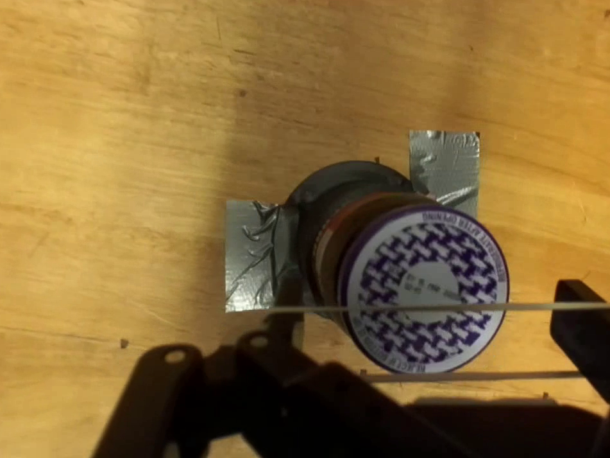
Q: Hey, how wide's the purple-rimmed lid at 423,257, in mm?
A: Looks like 66 mm.
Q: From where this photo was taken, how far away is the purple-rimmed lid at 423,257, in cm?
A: It's roughly 17.4 cm from the lens.
